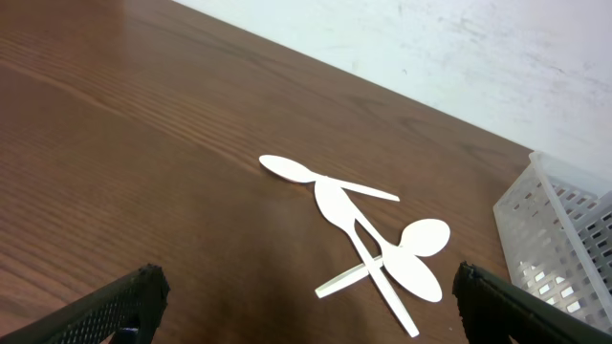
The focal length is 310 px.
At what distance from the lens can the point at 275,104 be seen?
1.430 feet

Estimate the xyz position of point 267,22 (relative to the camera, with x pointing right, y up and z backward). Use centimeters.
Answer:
(-7.7, 28.1, -58.1)

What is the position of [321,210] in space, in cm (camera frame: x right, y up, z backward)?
(1.4, -3.8, -30.9)

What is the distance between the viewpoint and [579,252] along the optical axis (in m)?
0.243

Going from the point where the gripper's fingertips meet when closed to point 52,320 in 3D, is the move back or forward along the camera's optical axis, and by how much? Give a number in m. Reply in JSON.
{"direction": "back", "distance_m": 0.036}

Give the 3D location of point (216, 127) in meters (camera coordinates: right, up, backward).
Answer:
(-0.107, 0.052, -0.364)

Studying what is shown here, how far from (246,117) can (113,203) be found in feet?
0.620

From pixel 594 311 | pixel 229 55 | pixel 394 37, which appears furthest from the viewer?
pixel 394 37

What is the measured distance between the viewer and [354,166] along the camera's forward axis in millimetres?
385

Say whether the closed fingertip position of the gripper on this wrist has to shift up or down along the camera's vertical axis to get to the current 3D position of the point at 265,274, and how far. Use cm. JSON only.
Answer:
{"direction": "down", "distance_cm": 4.9}

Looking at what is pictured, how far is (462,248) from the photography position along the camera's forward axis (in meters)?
0.336

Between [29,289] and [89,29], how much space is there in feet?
1.299

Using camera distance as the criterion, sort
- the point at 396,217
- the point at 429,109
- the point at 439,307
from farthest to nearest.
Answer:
the point at 429,109 > the point at 396,217 > the point at 439,307

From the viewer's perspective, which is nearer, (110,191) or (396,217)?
(110,191)

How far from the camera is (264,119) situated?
0.403 metres

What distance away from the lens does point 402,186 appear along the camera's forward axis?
38.4 cm

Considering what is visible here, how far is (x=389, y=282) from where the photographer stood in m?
0.277

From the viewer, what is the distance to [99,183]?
0.265 metres

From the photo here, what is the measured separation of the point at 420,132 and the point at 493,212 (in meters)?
0.168

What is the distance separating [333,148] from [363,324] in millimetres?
219

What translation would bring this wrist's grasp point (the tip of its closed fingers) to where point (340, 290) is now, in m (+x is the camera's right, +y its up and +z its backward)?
(0.028, -0.065, -0.163)

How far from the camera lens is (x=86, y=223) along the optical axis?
0.776 ft

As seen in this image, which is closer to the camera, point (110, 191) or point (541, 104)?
point (110, 191)

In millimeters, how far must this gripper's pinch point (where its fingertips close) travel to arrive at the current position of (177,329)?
154

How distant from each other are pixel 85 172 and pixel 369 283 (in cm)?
26.7

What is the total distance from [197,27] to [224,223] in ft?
1.396

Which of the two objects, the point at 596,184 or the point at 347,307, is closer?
the point at 347,307
